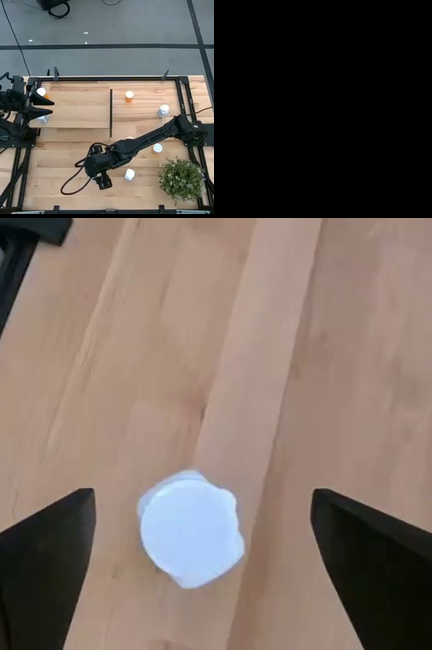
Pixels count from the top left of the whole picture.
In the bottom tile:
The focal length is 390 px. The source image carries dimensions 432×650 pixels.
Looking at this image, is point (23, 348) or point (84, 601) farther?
point (23, 348)

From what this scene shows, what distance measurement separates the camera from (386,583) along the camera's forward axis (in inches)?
3.12

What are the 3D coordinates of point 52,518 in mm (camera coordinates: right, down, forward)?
(-35, 18, 81)

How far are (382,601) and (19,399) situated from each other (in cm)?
23.7

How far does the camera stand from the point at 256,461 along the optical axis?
9.69 inches

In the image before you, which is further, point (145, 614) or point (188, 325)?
point (188, 325)

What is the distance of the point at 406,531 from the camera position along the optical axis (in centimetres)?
8.2

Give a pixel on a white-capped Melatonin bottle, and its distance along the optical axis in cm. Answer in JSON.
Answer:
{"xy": [192, 532], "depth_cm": 15.2}

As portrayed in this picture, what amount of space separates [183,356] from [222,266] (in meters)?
0.07

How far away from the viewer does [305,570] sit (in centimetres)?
23.4

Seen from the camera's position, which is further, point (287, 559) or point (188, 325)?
point (188, 325)

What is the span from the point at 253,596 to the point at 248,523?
0.04 metres

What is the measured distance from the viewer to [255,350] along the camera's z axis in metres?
0.26

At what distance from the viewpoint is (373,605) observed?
84mm

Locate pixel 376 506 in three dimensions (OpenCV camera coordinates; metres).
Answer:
(0.095, 0.044, 0.245)

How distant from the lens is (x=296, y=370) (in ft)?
0.86

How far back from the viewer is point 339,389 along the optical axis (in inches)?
10.26

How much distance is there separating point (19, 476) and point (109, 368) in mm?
90
